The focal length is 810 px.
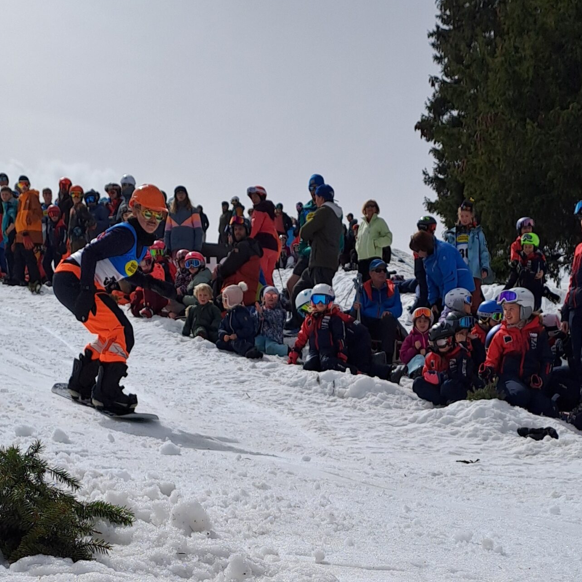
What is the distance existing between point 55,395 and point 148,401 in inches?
40.3

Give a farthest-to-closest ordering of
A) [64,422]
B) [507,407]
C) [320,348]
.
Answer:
1. [320,348]
2. [507,407]
3. [64,422]

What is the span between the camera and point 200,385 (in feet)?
31.7

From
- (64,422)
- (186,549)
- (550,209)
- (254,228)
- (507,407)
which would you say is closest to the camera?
(186,549)

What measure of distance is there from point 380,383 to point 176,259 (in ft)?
19.4

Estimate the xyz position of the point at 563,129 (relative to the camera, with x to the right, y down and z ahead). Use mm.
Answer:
(5115, -3027, 15010)

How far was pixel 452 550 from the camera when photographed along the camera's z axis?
157 inches

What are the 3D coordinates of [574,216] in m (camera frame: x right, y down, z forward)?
(5.57, -1.46, 15.61)

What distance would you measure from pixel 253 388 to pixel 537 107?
10.1 metres

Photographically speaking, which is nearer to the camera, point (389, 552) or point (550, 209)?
point (389, 552)

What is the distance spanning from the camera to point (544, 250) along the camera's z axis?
55.2 feet

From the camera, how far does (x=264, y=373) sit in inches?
400

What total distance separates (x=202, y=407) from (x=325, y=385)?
5.22 feet

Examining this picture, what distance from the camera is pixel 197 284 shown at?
12.9 meters

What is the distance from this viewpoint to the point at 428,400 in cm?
885

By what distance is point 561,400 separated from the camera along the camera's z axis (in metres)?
8.77

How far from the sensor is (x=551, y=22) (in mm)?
15952

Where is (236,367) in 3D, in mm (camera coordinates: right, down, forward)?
(-705, 998, 10484)

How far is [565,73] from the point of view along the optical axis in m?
16.0

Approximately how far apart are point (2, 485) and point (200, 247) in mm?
11715

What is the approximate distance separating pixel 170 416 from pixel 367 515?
356cm

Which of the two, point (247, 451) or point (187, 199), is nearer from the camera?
point (247, 451)

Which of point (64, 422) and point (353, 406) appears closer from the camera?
point (64, 422)
